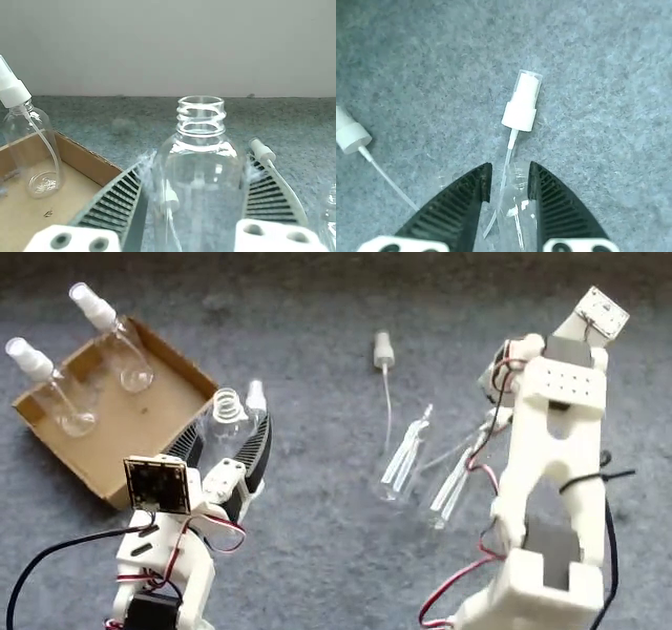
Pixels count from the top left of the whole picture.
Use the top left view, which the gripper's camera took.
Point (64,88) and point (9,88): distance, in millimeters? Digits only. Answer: 263
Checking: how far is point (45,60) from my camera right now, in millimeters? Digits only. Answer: 417
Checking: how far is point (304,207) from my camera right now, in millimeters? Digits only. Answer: 265
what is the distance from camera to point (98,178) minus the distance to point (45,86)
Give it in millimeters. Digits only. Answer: -176
